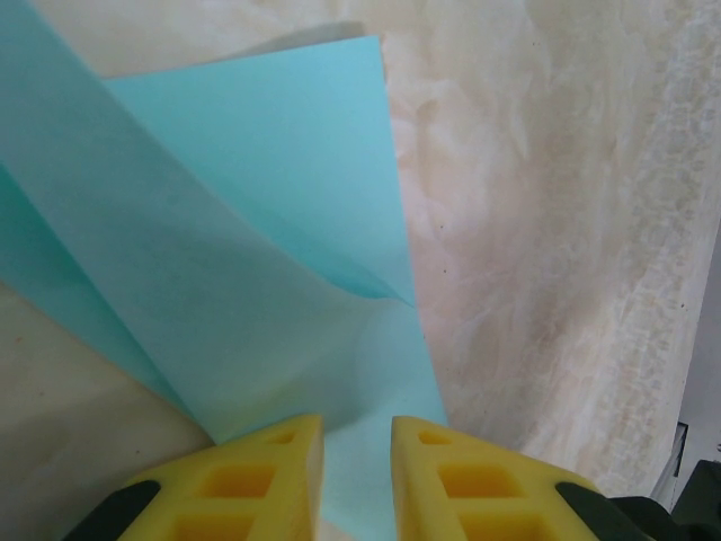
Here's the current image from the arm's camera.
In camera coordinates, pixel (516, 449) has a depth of 18.0 cm.
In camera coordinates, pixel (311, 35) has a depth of 7.7 cm.
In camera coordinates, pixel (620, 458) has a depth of 33.0 cm.
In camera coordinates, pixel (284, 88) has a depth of 7.4 cm.
